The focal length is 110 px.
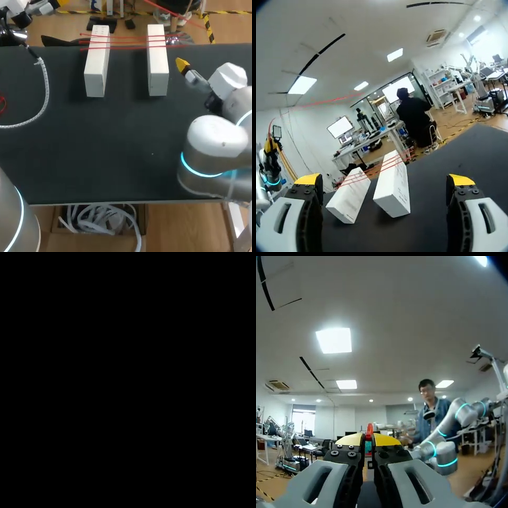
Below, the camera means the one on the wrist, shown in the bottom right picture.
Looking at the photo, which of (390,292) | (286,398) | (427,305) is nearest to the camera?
(390,292)

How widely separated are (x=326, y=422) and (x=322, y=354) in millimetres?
3744

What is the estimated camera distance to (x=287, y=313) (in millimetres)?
943

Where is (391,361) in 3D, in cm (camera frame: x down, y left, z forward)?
(-46.7, -22.9, 254.5)

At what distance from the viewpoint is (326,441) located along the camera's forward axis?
2.533m

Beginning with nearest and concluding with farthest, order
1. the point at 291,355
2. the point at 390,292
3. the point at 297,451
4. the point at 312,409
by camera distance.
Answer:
the point at 390,292 → the point at 291,355 → the point at 297,451 → the point at 312,409

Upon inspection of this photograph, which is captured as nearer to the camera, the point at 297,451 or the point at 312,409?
the point at 297,451

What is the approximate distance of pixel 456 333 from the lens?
173.0 centimetres

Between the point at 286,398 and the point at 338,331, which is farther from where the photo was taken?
the point at 286,398

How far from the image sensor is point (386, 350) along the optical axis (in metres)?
2.178

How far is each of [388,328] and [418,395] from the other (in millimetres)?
3677

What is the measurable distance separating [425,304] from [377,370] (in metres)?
1.957

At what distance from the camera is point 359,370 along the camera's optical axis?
2736 millimetres

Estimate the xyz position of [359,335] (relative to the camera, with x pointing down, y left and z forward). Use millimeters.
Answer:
(-784, 362, 1747)

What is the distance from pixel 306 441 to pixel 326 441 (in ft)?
8.040

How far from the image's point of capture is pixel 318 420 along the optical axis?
174.70 inches

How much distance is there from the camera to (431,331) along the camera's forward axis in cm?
173.6

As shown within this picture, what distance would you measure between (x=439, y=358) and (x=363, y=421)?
3.968 metres

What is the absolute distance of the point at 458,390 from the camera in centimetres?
548.3

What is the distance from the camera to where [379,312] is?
1.383m

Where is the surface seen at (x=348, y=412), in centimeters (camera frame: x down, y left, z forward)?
(141.8, 151.7, 481.8)

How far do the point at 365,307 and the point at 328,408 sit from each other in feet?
15.677
